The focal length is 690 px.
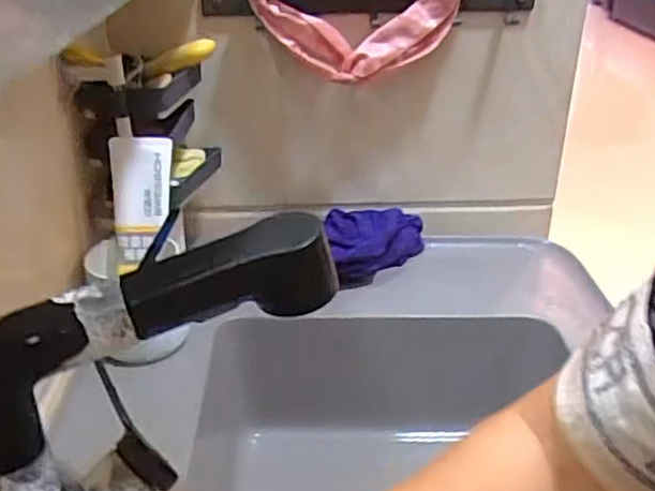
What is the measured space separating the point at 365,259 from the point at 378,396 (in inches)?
5.51

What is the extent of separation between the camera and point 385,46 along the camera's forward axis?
67.8cm

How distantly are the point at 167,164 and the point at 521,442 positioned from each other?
0.424 meters

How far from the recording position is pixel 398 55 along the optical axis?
0.685m

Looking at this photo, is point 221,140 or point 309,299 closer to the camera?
point 309,299

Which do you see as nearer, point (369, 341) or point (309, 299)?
point (309, 299)

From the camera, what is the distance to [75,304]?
1.097 feet

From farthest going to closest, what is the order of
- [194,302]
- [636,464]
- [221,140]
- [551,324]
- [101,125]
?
[221,140] > [551,324] > [101,125] > [194,302] > [636,464]

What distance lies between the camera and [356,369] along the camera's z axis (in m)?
0.700

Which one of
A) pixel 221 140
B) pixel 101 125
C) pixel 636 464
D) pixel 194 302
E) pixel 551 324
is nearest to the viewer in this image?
pixel 636 464

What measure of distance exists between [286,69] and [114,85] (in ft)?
0.607

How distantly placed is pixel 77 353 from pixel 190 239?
49.1 centimetres

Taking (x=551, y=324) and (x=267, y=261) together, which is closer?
(x=267, y=261)

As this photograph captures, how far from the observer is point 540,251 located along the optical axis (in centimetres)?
78.6

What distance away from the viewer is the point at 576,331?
0.672 m

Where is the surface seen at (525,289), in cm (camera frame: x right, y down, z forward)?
(20.7, 4.6, 72.4)

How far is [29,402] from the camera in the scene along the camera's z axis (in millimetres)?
337

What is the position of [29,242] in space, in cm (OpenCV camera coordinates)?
(-25.6, -0.2, 58.9)

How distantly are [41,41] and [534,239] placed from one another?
58.4 centimetres

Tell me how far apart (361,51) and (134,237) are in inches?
11.12

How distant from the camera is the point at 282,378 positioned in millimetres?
693

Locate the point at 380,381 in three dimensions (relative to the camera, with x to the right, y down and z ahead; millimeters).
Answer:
(53, 138, 707)

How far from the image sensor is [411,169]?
79.7 centimetres
